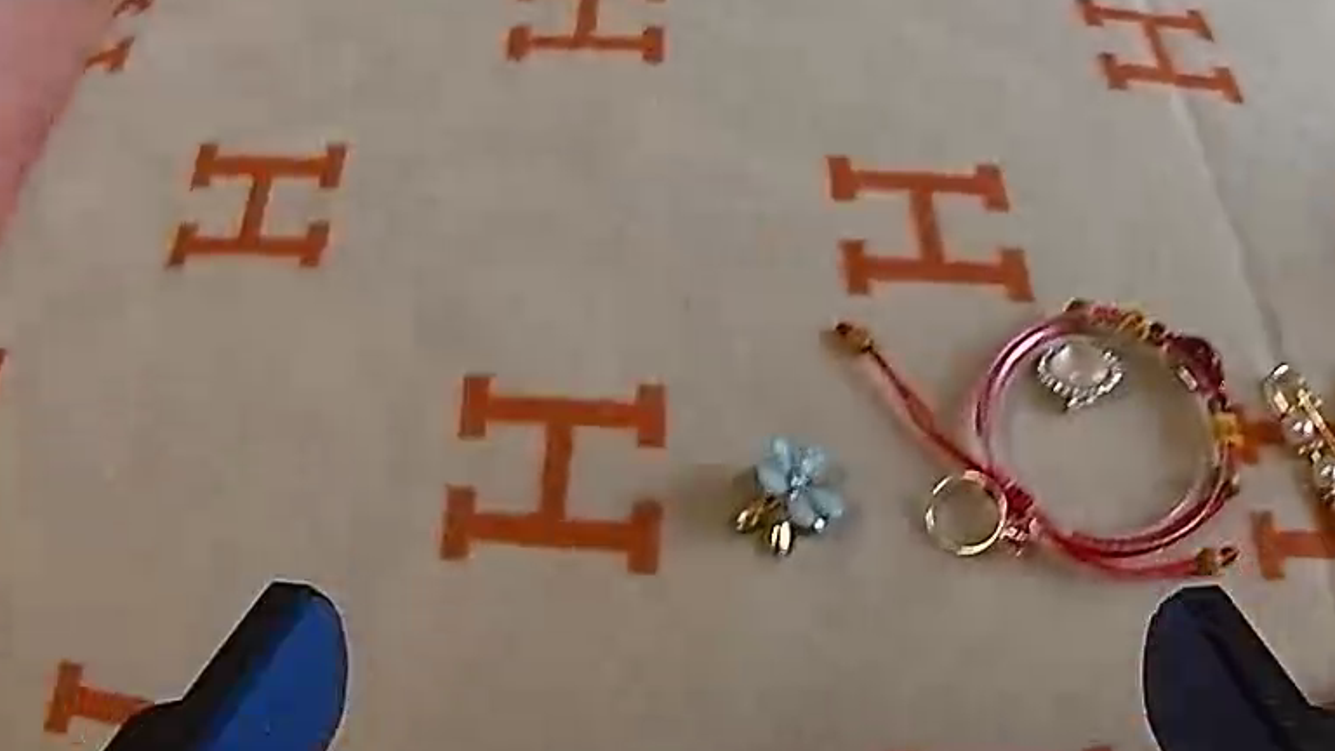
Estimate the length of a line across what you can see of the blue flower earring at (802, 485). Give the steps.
Physical span ~ 2.3 cm
Opposite edges: (765, 544), (825, 450)
Span in pixels = sqrt((825 - 765)**2 + (544 - 450)**2) = 112 px
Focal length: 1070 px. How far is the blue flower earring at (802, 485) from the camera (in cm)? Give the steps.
Depth = focal length * physical span / span in pixels = 1070 * 2.3 / 112 = 22.0 cm
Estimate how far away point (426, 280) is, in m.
0.249
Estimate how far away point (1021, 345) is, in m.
0.237
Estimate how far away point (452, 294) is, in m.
0.246
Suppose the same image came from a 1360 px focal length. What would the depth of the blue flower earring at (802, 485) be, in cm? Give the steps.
Depth = focal length * physical span / span in pixels = 1360 * 2.3 / 112 = 27.9 cm
